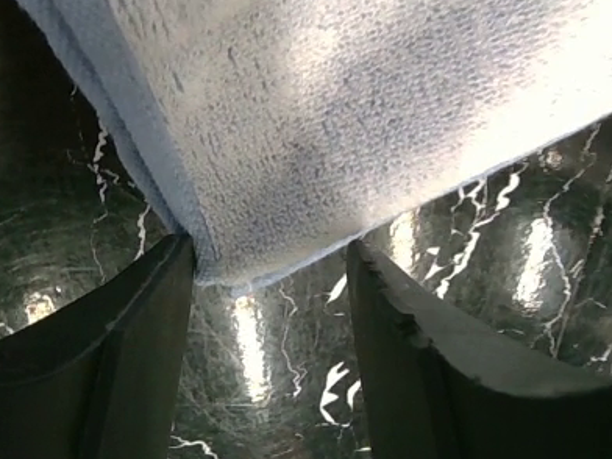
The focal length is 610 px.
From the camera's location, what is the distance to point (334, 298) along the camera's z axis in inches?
7.77

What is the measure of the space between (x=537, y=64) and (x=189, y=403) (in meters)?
0.15

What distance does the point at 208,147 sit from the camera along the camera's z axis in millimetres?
128

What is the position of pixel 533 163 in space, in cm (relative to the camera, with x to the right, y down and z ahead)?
(7.1, -2.1, 19.4)

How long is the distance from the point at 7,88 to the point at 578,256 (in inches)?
7.95

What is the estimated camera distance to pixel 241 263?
0.15 m

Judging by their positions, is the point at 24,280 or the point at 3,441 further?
the point at 24,280

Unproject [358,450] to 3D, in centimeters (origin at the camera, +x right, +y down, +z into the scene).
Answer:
(2.1, 9.0, 25.9)

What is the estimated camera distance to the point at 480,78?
5.26 inches

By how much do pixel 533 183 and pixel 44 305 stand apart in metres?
0.15

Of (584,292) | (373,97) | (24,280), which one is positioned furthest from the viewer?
(584,292)

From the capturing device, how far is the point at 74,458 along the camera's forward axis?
0.07m

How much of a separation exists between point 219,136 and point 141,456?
0.206 ft

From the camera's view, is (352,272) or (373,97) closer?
(373,97)

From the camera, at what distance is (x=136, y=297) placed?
0.337 feet

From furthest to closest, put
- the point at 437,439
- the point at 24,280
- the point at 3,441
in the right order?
the point at 24,280, the point at 437,439, the point at 3,441

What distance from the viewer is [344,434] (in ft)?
0.81

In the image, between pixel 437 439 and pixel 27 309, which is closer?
pixel 437 439

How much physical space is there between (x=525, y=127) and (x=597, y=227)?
0.323ft

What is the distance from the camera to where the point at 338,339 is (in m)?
0.21

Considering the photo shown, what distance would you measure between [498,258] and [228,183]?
0.12 m

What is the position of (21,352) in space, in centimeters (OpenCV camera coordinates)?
(-3.6, 1.6, 7.7)

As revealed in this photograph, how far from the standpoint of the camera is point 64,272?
0.15 m
